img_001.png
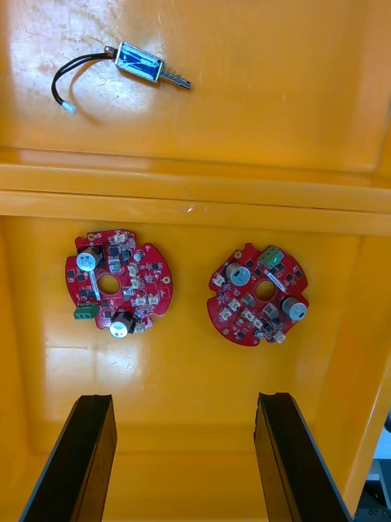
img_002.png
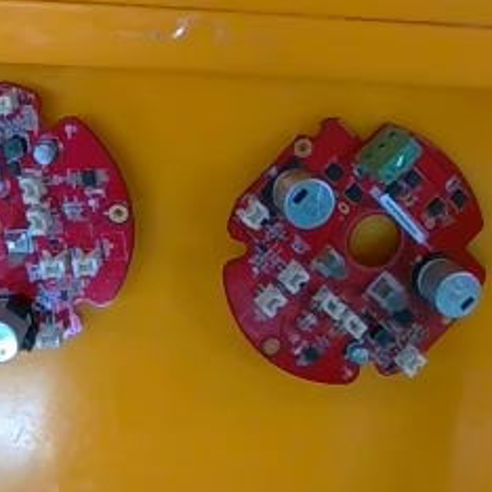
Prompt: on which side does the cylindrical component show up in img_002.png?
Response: Right

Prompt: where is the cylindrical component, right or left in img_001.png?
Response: Right

